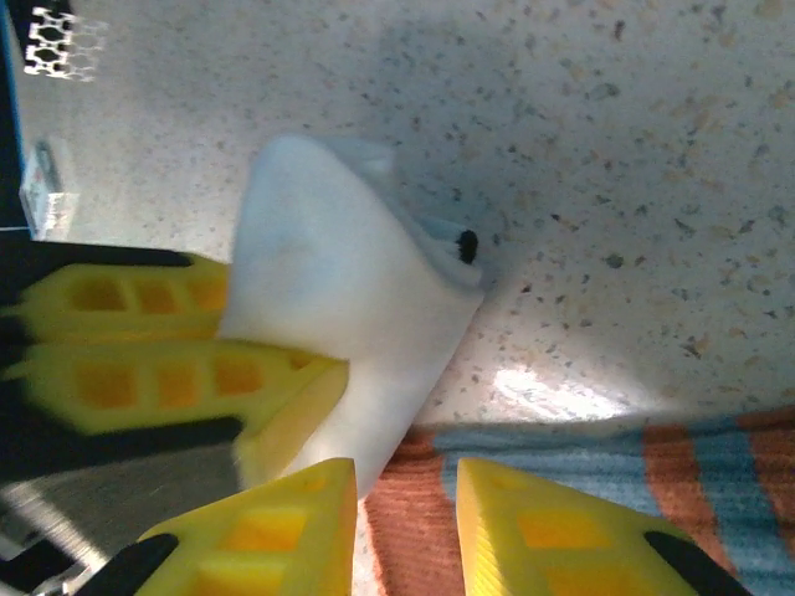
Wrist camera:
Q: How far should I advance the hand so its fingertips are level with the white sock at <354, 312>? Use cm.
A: 1.9 centimeters
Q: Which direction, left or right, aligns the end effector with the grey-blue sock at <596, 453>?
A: Right
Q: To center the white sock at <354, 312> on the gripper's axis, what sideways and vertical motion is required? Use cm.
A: Left 1.0 centimeters, then up 2.7 centimeters
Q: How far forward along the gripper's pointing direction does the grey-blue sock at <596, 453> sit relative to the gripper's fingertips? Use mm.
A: 13 millimeters
